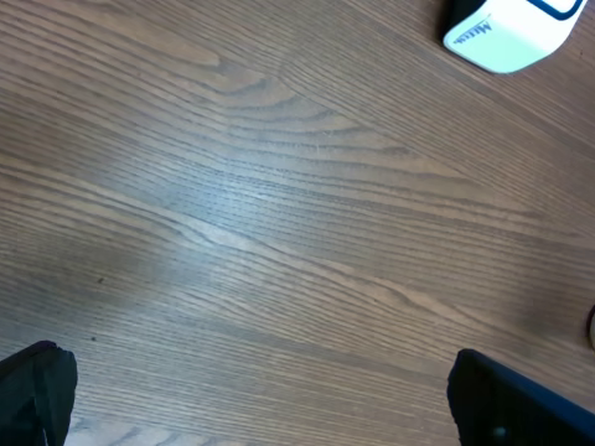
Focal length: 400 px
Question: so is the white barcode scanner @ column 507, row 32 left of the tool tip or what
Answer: no

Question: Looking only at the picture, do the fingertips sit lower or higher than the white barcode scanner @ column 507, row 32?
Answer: In the picture, the fingertips appear lower than the white barcode scanner @ column 507, row 32.

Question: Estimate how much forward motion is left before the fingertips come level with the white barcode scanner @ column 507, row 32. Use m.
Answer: That'd be 0.296 m.

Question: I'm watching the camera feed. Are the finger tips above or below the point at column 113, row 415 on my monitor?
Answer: The finger tips appear above the point at column 113, row 415 in the photo.

